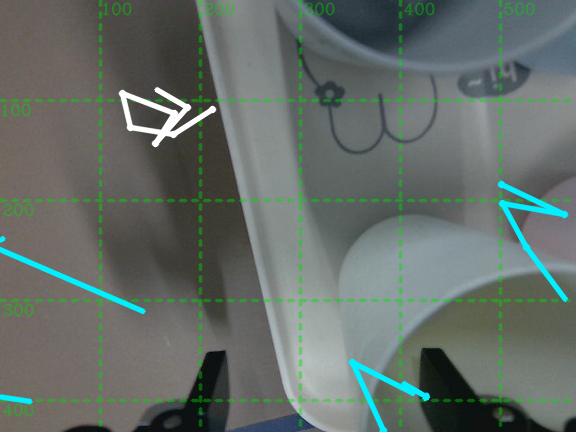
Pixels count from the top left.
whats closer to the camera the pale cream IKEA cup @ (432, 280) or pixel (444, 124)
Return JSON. {"answer": "pale cream IKEA cup @ (432, 280)"}
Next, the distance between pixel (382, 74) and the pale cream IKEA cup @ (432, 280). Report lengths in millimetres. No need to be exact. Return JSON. {"answer_mm": 81}
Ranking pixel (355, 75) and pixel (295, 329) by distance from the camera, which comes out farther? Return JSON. {"answer": "pixel (295, 329)"}
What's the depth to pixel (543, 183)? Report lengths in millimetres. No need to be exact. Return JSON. {"answer_mm": 170}
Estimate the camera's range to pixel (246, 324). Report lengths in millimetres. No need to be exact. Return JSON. {"answer_mm": 179}
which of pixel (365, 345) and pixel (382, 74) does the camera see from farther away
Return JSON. {"answer": "pixel (382, 74)"}
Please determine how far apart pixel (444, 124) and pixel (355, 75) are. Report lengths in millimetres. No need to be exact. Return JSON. {"answer_mm": 40}
